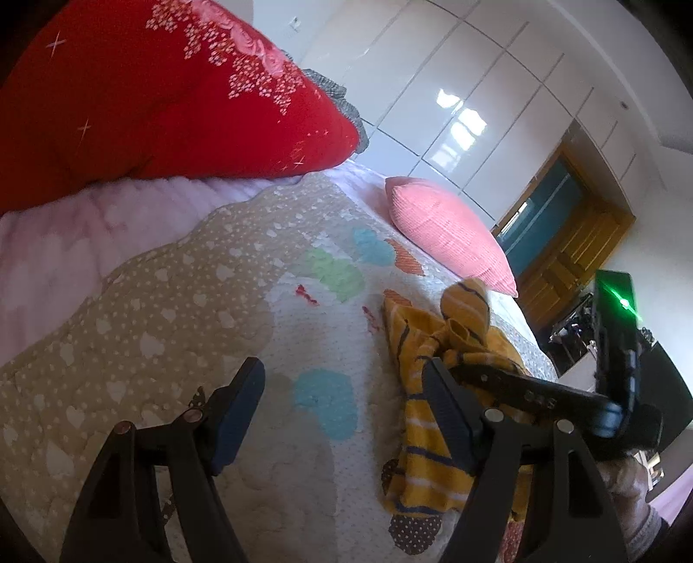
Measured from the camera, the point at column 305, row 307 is 242 millimeters away.
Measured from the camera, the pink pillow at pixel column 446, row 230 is 563 millimeters away.
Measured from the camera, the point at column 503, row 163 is 1737 millimeters away.
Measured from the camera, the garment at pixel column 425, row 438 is 156 millimeters away.
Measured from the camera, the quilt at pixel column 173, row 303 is 160 millimeters away.
